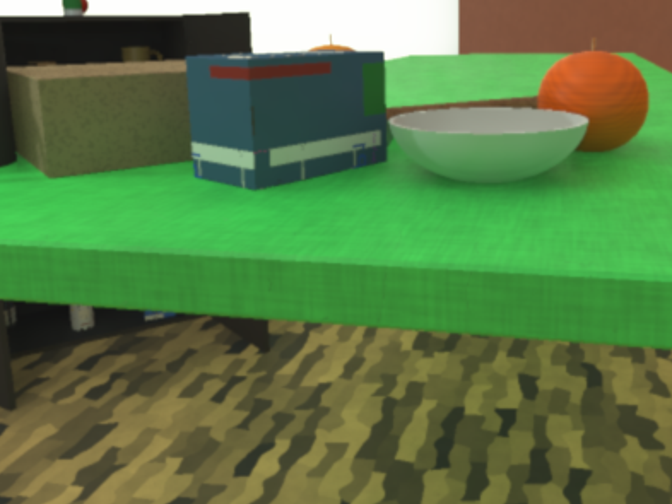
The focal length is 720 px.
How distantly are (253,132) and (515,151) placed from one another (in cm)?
15.0

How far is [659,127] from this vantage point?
61.4 cm

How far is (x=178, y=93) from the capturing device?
1.688ft

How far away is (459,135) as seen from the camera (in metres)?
0.389

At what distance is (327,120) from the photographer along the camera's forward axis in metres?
0.457

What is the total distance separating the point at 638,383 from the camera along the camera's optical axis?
62.59 inches

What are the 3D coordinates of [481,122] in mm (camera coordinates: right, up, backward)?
(103, 92, -497)

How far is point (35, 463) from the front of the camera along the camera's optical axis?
147.1cm

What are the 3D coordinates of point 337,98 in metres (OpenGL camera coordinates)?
(0.001, 0.100, -0.459)

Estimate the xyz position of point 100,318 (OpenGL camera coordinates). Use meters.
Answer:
(-0.638, -0.171, -2.096)

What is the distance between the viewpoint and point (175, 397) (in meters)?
1.676

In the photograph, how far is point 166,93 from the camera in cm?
51.0

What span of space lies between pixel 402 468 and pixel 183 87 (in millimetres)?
1014

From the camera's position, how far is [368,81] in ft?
1.557
